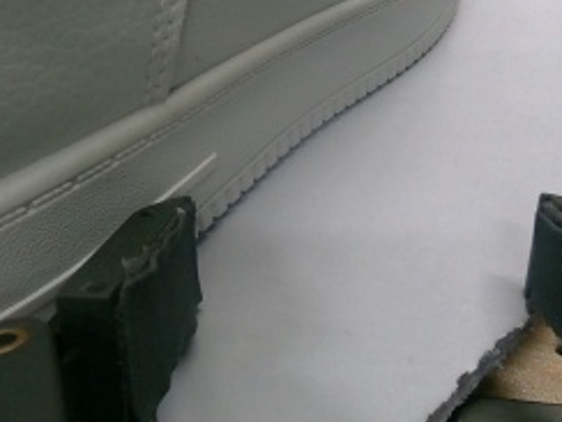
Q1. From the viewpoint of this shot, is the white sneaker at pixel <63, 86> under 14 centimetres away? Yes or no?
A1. yes

